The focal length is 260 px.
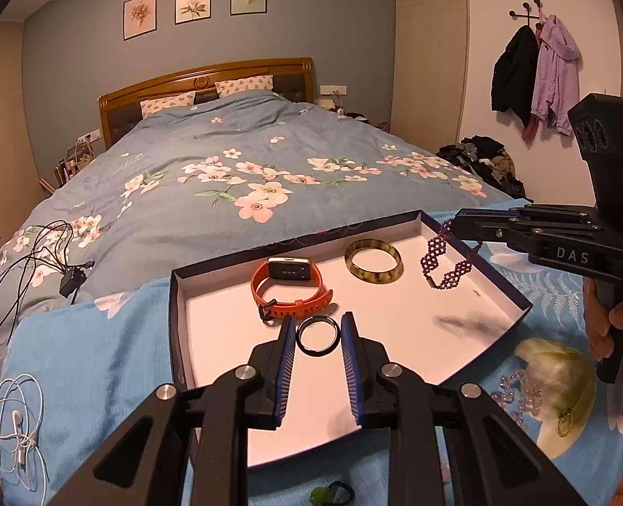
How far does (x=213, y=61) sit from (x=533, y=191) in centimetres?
245.6

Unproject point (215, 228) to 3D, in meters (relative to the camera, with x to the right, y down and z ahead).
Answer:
(-0.164, -0.041, 0.429)

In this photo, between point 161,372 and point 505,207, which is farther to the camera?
point 505,207

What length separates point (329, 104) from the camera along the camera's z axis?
209.5 cm

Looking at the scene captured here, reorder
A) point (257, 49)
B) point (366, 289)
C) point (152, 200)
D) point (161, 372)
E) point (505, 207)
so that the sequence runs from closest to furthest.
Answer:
point (161, 372)
point (366, 289)
point (505, 207)
point (152, 200)
point (257, 49)

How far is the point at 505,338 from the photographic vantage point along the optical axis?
7.46 inches

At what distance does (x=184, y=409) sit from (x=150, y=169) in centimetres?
82.4

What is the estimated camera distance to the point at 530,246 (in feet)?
0.357

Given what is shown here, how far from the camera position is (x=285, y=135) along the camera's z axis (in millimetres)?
1066

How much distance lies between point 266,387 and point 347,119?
4.827 feet

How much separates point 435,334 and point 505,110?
170.4 cm

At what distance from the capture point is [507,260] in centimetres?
27.8

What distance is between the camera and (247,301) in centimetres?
23.7

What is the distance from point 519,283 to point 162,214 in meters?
0.586

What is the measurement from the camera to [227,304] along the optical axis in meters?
0.234

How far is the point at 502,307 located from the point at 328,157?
76.4 centimetres

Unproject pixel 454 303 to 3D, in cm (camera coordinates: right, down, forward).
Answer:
(14.0, 5.0, 22.9)

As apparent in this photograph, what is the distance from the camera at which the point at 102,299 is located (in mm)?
228

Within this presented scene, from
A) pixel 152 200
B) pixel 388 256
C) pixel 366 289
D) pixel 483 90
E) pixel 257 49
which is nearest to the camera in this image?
pixel 366 289

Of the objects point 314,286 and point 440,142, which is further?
point 440,142

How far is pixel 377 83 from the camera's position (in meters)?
2.088

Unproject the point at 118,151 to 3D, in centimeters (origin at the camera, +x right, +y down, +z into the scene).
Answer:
(-106.4, -55.8, 108.1)
